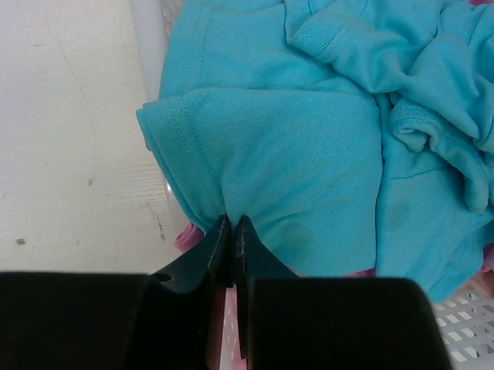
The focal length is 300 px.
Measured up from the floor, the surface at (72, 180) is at 0.0 cm.
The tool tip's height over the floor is 11.2 cm.
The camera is 26.0 cm above the floor.
